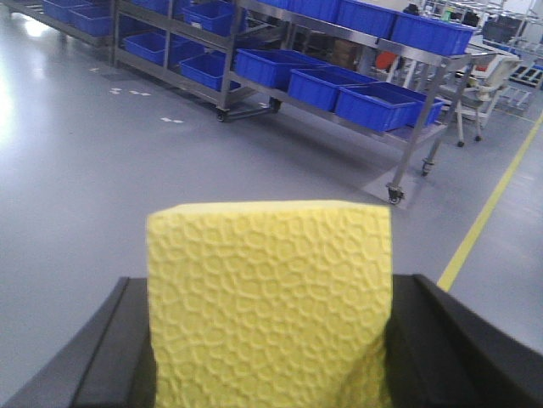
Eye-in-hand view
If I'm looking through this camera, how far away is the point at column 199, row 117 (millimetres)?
The camera is 3210 millimetres from the point at column 199, row 117.

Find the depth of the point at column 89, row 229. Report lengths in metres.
The point at column 89, row 229 sits about 1.754 metres away.

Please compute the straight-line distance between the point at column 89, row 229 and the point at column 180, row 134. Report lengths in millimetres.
roughly 1223 millimetres

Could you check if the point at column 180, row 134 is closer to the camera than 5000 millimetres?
Yes

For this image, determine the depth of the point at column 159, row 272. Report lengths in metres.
Looks like 0.086 metres.

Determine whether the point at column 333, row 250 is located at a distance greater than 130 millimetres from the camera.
No

